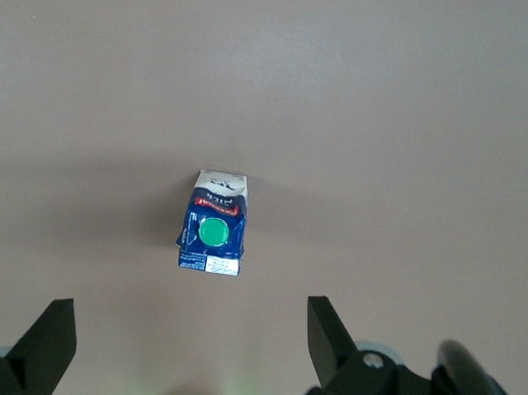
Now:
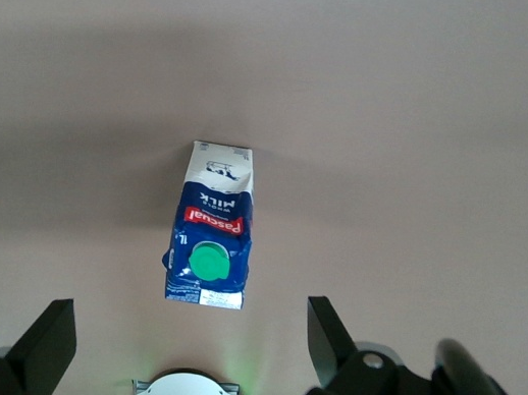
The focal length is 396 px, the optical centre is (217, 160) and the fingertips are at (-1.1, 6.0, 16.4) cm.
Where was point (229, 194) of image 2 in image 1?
[228, 197]
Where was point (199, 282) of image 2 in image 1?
[205, 250]
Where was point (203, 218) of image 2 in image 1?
[209, 204]
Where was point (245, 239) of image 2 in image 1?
[240, 218]
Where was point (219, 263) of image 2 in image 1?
[221, 231]
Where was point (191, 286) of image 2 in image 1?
[199, 254]
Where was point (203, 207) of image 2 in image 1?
[208, 200]
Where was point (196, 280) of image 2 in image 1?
[203, 248]
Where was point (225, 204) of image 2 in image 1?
[225, 201]
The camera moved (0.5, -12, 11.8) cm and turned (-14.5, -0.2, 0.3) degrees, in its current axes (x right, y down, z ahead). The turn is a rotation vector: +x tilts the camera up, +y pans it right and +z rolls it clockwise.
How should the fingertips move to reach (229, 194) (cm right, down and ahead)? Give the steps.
Same point in image 1: (228, 197)
Lens distortion: small
Without the rotation = (228, 197) rotated by (14.5, 0.2, -0.3) degrees = (229, 96)
Shift in y = 96 - 194 = -98 px
Pixels from centre = 96 - 160 = -64 px
Depth = (focal length × move down - pixels from centre × move ahead) / shift = (396 × (-12) - (-64) × 11.8) / (-98) = (-4752 - (-755.2)) / (-98) = -3996.8 / (-98) = 40.8 cm
Right of the camera = (x - centre x) × depth / focal length = (229 - 217) × 40.8 / 396 = 1.2 cm
Down from the camera = (y - centre y) × depth / focal length = (194 - 160) × 40.8 / 396 = 3.5 cm
From the fingertips = (right, down, depth) - fingertips = (1.2, 3.5, 40.8) - (-1.1, 6.0, 16.4) = (2.3, -2.5, 24.4) cm
Would the fingertips close on that exact spot? no
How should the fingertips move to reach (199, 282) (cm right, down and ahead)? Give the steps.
Same point in image 1: (205, 250)
Lens distortion: small
Without the rotation = (205, 250) rotated by (14.5, 0.2, -0.3) degrees = (207, 148)
Shift in y = 148 - 282 = -134 px
Pixels from centre = 148 - 160 = -12 px
Depth = (focal length × move down - pixels from centre × move ahead) / shift = (396 × (-12) - (-12) × 11.8) / (-134) = (-4752 - (-141.6)) / (-134) = -4610.4 / (-134) = 34.4 cm
Right of the camera = (x - centre x) × depth / focal length = (199 - 217) × 34.4 / 396 = -1.6 cm
Down from the camera = (y - centre y) × depth / focal length = (282 - 160) × 34.4 / 396 = 10.6 cm
From the fingertips = (right, down, depth) - fingertips = (-1.6, 10.6, 34.4) - (-1.1, 6.0, 16.4) = (-0.5, 4.6, 18.0) cm
Would the fingertips close on that exact spot? no
